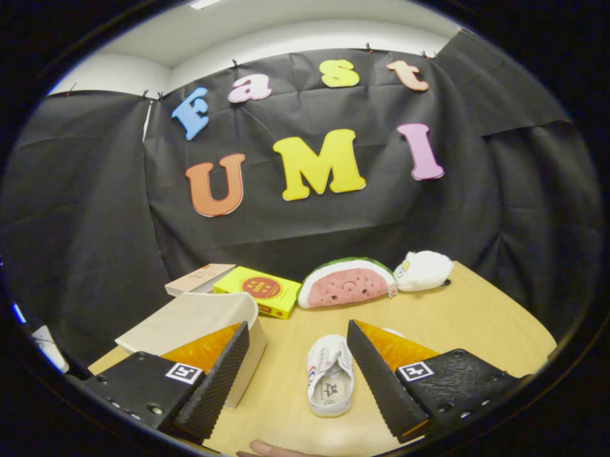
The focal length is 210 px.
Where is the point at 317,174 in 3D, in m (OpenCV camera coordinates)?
(0.052, -0.257, 0.828)

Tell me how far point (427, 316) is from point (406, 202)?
1.813ft

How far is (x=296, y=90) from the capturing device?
763 mm

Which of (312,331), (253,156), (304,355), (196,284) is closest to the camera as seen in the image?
(304,355)

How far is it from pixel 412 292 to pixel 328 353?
0.383 metres

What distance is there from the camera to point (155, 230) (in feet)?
3.015

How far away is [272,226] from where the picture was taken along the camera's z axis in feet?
2.891

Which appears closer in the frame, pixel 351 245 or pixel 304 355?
pixel 304 355

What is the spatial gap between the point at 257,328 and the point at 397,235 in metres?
0.706

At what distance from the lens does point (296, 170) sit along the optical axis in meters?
0.838

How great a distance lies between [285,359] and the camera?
34.6 cm

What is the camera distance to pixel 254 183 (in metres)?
0.875

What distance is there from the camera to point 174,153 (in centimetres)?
90.2

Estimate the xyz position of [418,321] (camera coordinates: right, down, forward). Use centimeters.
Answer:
(27.9, 25.9, 39.3)

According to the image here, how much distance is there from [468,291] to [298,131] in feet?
3.115

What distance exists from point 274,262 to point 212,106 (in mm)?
1014

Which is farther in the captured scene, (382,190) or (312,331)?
(382,190)

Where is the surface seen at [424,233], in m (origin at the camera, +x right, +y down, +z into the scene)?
(0.539, 0.025, 0.809)

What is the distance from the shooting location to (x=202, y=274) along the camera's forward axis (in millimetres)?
698

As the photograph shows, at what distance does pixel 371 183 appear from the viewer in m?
0.802

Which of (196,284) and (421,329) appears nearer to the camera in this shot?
(421,329)

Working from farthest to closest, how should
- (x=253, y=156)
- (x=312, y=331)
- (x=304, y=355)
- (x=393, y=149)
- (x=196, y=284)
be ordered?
(x=253, y=156) > (x=393, y=149) > (x=196, y=284) > (x=312, y=331) > (x=304, y=355)

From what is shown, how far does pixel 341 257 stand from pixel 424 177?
1.816ft
